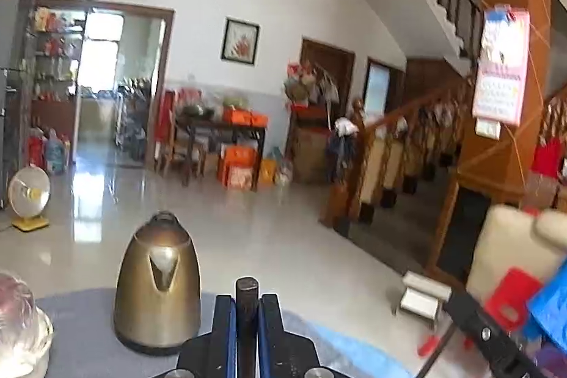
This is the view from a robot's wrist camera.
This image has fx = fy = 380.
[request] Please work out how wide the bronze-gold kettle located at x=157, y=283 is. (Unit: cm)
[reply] 13.9 centimetres
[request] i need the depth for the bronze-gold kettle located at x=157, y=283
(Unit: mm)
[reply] 566 millimetres
